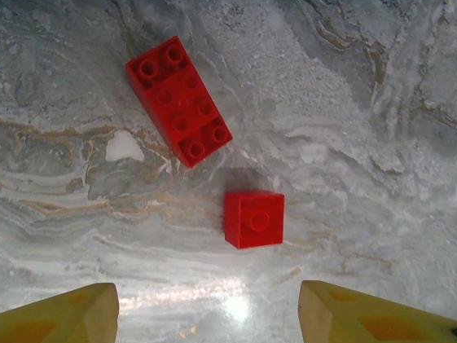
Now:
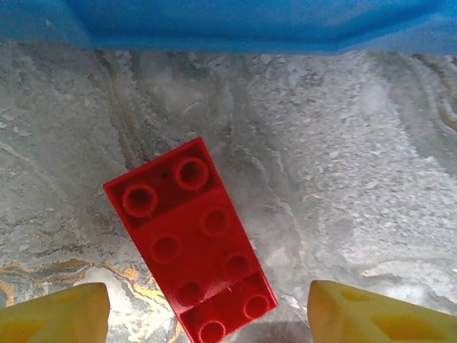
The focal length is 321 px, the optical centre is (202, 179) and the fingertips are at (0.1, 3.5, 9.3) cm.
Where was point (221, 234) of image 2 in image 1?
[195, 89]
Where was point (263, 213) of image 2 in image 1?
[218, 95]
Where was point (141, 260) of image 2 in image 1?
[148, 123]
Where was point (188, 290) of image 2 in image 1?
[180, 123]
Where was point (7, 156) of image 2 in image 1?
[62, 60]
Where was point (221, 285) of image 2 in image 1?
[198, 121]
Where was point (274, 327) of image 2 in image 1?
[235, 171]
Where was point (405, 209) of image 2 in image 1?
[306, 92]
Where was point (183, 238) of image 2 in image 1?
[174, 91]
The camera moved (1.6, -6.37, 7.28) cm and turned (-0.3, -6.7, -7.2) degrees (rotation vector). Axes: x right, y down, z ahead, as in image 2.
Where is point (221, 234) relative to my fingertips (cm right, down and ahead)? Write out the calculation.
Same point in image 1: (195, 89)
Lens distortion: small
With the camera's turn undone = (195, 89) rotated by (0.3, 6.7, 7.2) degrees = (244, 89)
Shift in y = 89 − 234 = -145 px
Pixels from centre = 89 − 179 = -90 px
Depth = (focal length × move down − pixels from centre × move ahead) / shift = (321 × (-6.37) − (-90) × 7.28) / (-145) = (-2044.77 − (-655.2)) / (-145) = -1389.57 / (-145) = 9.6 cm
Right of the camera = (x − centre x) × depth / focal length = (221 − 202) × 9.6 / 321 = 0.6 cm
Down from the camera = (y − centre y) × depth / focal length = (234 − 179) × 9.6 / 321 = 1.6 cm
From the fingertips = (right, down, depth) − fingertips = (0.6, 1.6, 9.6) − (0.1, 3.5, 9.3) = (0.5, -1.9, 0.3) cm
Would closing now pinch that exact spot? maybe
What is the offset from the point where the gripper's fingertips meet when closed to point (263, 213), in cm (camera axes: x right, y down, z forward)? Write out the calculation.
Same point in image 1: (218, 95)
Lens distortion: small
With the camera's turn undone = (218, 95) rotated by (0.3, 6.7, 7.2) degrees = (267, 97)
Shift in y = 97 − 213 = -116 px
Pixels from centre = 97 − 179 = -82 px
Depth = (focal length × move down − pixels from centre × move ahead) / shift = (321 × (-6.37) − (-82) × 7.28) / (-116) = (-2044.77 − (-596.96)) / (-116) = -1447.81 / (-116) = 12.5 cm
Right of the camera = (x − centre x) × depth / focal length = (263 − 202) × 12.5 / 321 = 2.4 cm
Down from the camera = (y − centre y) × depth / focal length = (213 − 179) × 12.5 / 321 = 1.3 cm
From the fingertips = (right, down, depth) − fingertips = (2.4, 1.3, 12.5) − (0.1, 3.5, 9.3) = (2.3, -2.2, 3.2) cm
Would closing now pinch that exact spot? no
